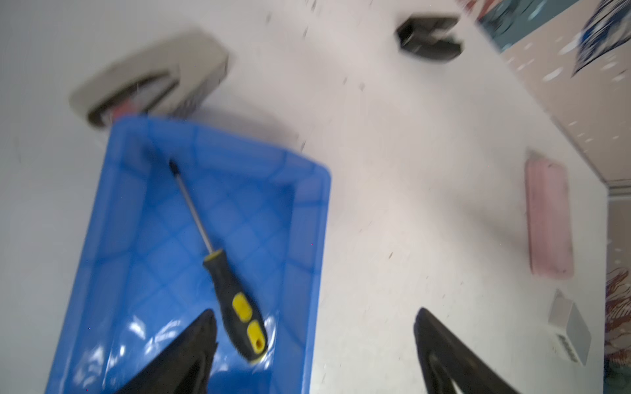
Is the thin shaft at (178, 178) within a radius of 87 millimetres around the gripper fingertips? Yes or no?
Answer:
No
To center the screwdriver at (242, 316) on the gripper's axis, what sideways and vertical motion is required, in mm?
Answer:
Left by 52 millimetres, then down by 63 millimetres
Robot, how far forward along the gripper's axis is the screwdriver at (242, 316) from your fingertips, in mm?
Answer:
47 millimetres
